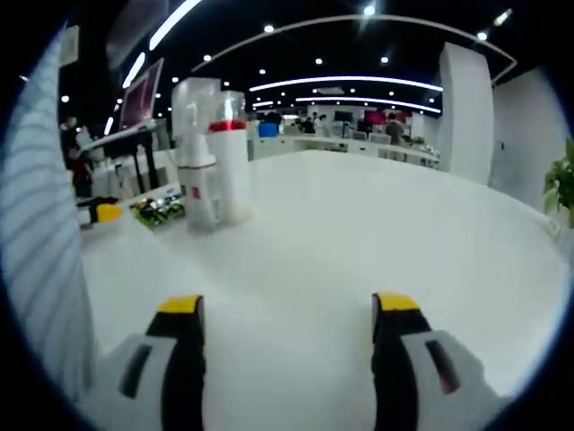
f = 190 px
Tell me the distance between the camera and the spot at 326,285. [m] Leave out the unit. 0.16
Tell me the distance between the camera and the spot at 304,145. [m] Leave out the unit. 2.60
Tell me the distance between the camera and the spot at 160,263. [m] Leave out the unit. 0.18
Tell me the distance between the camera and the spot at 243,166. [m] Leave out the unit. 0.23
